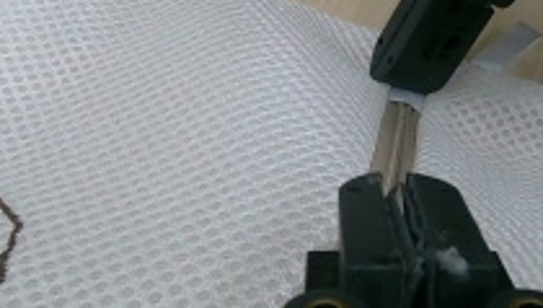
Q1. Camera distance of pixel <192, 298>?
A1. Roughly 148 mm.

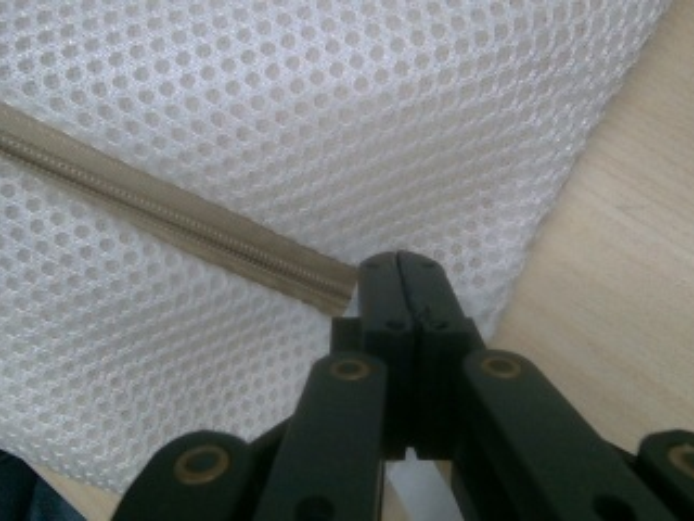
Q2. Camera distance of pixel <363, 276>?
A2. Roughly 85 mm.

